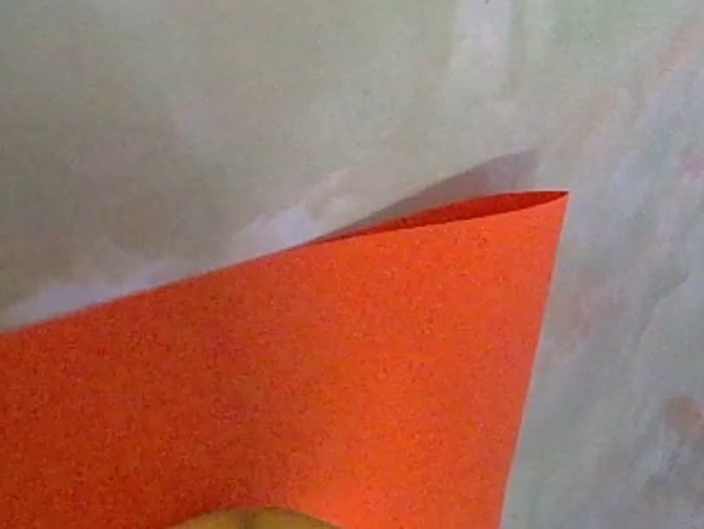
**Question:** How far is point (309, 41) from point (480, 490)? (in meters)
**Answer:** It's about 0.078 m.

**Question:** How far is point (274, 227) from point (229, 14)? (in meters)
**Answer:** It's about 0.022 m.

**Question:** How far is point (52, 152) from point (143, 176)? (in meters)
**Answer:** It's about 0.009 m.

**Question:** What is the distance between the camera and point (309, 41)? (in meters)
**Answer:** Its depth is about 0.080 m.

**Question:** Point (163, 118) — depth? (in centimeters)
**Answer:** Somewhere near 6.9 cm.

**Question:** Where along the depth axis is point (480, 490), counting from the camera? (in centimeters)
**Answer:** Approximately 13.2 cm.

